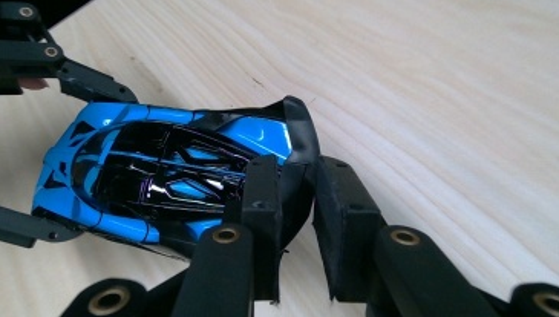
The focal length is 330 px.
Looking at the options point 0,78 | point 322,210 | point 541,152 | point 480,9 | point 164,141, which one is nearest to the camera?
point 322,210

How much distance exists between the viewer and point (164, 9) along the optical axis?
0.31 m

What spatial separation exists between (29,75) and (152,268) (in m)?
0.12

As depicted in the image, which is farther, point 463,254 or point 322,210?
point 463,254

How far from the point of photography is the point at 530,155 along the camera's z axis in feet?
0.61

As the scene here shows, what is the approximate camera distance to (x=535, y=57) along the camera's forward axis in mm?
214

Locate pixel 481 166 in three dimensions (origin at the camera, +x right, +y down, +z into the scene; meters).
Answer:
(0.110, 0.004, 0.187)

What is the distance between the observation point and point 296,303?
0.557 feet

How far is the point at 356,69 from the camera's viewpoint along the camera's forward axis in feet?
0.77

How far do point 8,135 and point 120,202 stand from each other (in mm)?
205

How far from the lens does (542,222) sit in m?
0.17

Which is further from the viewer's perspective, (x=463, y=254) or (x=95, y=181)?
(x=463, y=254)

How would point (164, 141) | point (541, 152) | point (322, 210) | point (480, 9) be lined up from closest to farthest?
1. point (322, 210)
2. point (164, 141)
3. point (541, 152)
4. point (480, 9)

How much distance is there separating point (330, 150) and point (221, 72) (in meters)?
0.11

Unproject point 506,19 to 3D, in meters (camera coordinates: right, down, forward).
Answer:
(0.153, -0.094, 0.231)

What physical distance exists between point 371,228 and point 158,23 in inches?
11.72

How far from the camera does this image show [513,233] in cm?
16.9

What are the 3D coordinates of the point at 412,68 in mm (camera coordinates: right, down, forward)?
(89, -60, 226)

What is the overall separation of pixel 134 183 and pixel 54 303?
11.7 cm

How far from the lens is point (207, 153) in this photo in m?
0.13

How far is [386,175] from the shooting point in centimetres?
19.4

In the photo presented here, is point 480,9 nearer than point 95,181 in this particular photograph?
No

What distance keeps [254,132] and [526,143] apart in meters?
0.16
